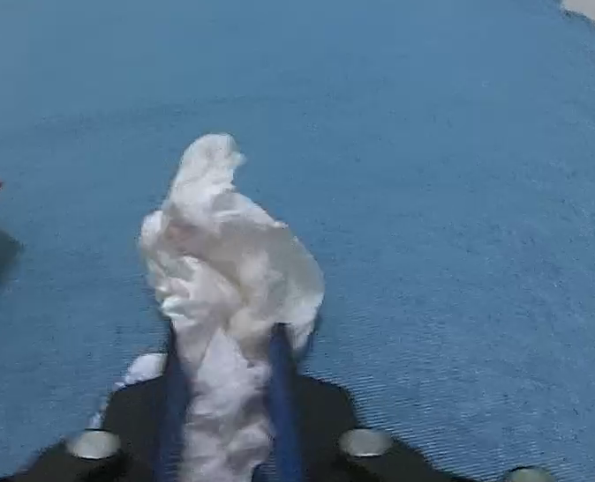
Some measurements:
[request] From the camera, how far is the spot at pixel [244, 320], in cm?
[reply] 12.0 cm
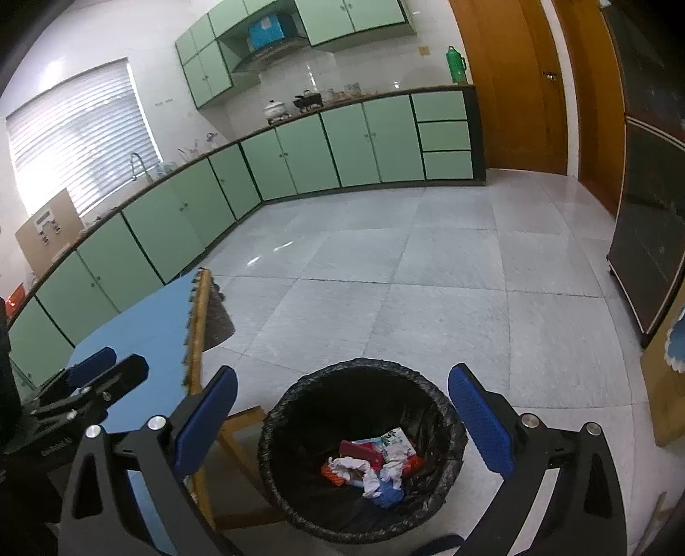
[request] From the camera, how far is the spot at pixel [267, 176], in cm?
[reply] 231.5 cm
